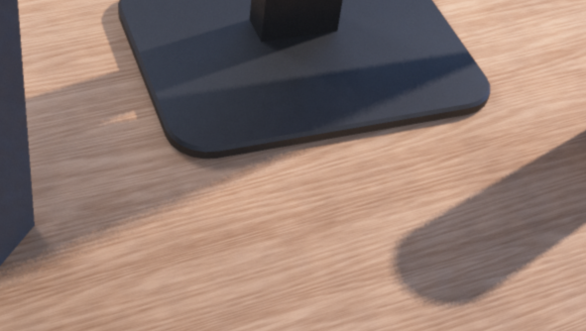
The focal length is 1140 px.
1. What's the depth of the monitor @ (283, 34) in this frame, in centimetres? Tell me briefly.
The camera is separated from the monitor @ (283, 34) by 75.6 cm.
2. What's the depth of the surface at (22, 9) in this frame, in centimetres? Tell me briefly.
The camera is separated from the surface at (22, 9) by 76.8 cm.
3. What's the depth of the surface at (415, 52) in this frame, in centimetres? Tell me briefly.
The camera is separated from the surface at (415, 52) by 76.5 cm.
